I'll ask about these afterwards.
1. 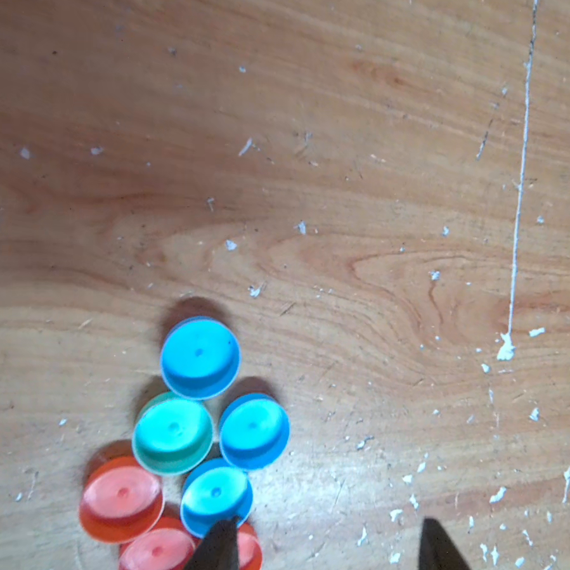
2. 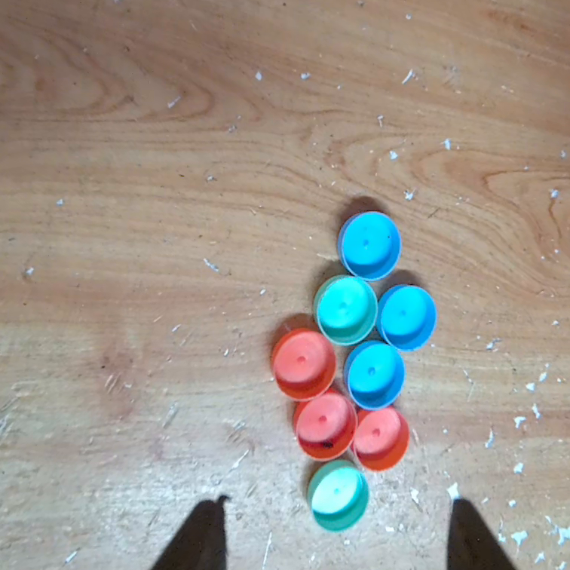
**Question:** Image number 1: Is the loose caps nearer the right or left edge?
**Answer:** left

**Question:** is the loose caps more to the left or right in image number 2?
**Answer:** right

